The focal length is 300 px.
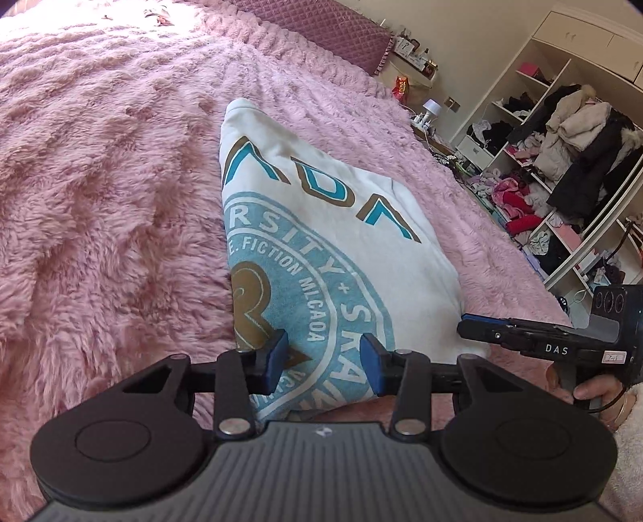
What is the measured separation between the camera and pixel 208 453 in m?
0.05

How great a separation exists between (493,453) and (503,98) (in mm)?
3234

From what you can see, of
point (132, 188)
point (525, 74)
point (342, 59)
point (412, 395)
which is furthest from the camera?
point (525, 74)

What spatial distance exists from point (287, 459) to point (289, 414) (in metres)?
0.09

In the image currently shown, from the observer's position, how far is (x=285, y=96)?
605mm

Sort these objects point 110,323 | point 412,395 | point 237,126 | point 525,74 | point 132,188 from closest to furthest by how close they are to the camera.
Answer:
point 412,395 < point 110,323 < point 132,188 < point 237,126 < point 525,74

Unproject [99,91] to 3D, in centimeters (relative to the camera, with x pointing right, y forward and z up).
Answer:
(-25.6, 22.5, 20.2)

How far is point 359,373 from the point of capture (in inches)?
5.83

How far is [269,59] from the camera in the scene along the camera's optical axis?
3.545 feet

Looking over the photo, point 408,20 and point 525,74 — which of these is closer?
point 408,20

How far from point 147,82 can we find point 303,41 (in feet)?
5.08

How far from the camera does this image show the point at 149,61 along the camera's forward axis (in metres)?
0.37

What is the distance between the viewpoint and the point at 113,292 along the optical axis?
125mm

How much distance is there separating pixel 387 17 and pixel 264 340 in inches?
96.09

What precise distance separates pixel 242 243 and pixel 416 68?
228.9 centimetres

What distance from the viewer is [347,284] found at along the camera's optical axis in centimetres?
19.3

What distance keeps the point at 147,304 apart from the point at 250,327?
0.06 meters

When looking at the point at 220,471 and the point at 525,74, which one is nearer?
the point at 220,471

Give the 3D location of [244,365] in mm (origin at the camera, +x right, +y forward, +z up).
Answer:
(-27, 97, -34)

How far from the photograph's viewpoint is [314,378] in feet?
0.46

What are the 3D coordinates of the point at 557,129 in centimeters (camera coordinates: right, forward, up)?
(176.8, 155.8, 103.9)

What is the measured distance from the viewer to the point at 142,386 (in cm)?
7.2

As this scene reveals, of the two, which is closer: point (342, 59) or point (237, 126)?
point (237, 126)
